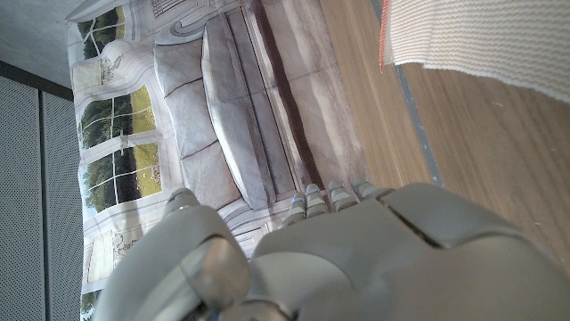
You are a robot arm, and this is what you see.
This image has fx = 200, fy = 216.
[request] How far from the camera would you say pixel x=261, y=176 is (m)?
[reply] About 0.510 m
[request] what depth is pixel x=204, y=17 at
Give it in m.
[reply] About 0.654 m
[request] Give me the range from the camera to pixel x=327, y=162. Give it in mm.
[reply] About 518 mm
